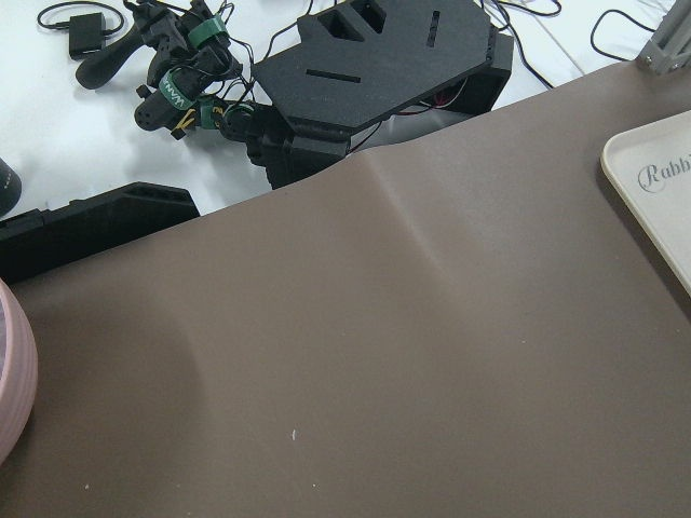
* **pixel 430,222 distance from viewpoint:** 0.439m
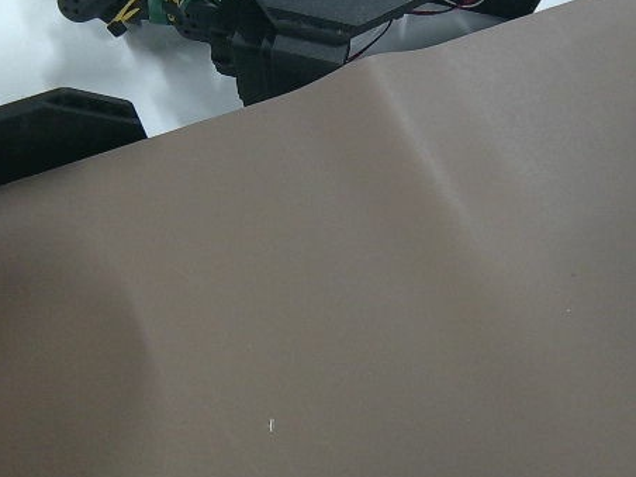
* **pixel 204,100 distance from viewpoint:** 0.575m
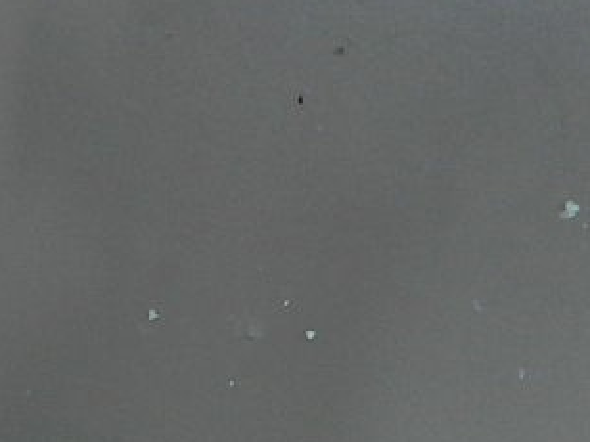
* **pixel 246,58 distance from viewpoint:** 0.280m
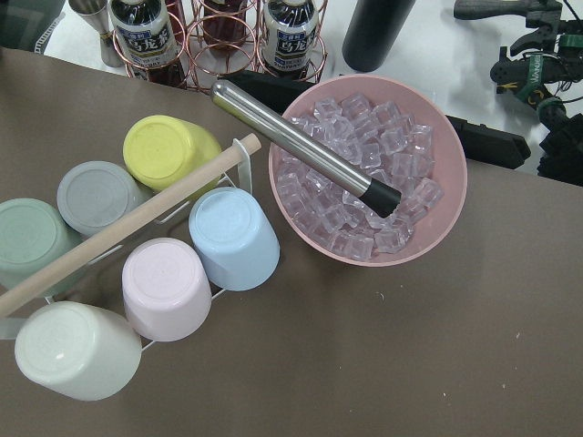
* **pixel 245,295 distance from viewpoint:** 0.469m
